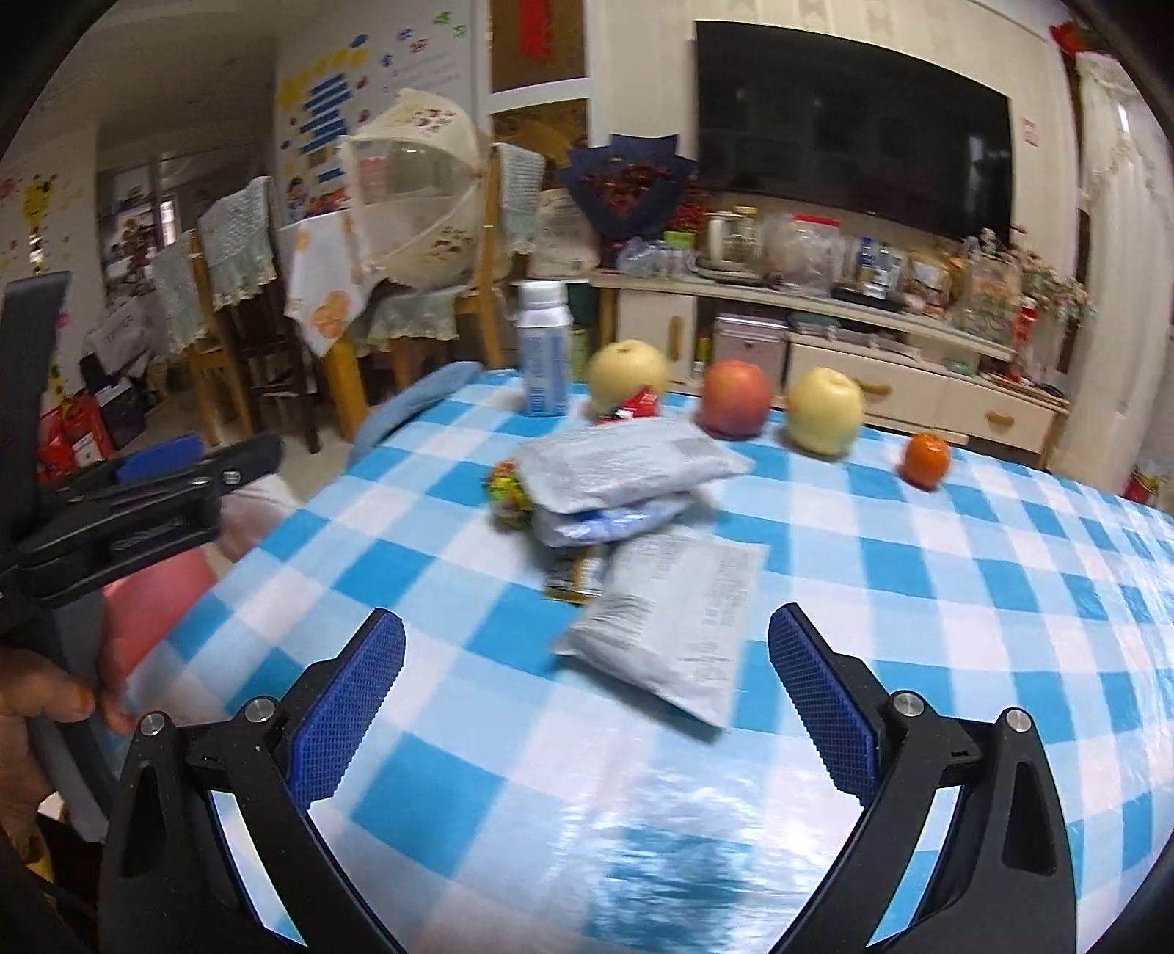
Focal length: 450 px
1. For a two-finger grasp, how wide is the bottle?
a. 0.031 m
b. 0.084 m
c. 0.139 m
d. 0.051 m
d
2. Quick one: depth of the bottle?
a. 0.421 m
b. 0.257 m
a
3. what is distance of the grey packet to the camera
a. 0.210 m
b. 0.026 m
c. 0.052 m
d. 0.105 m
a
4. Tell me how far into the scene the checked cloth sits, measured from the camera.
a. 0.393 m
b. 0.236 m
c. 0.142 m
b
